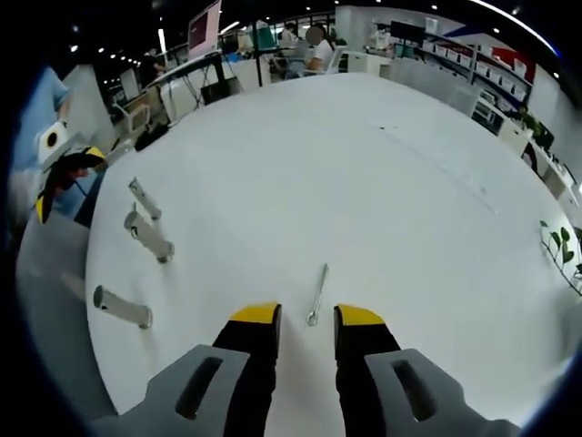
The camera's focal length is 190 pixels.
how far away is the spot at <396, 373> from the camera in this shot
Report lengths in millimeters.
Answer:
46 millimeters
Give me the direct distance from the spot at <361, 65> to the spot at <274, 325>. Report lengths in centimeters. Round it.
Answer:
361 centimeters
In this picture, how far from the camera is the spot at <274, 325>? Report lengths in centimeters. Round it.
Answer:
8 centimeters
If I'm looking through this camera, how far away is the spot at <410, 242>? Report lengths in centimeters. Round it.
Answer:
17 centimeters
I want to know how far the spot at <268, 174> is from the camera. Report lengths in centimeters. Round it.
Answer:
24 centimeters
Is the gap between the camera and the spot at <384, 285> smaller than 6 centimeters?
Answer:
No
